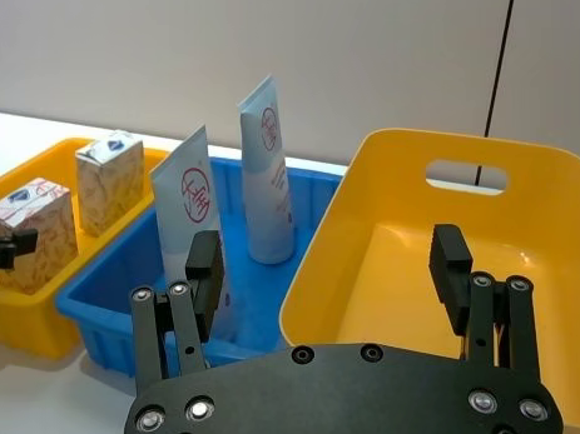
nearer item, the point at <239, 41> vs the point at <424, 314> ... The point at <424, 314>.
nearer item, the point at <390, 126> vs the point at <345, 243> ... The point at <345, 243>.
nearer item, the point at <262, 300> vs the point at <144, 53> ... The point at <262, 300>.
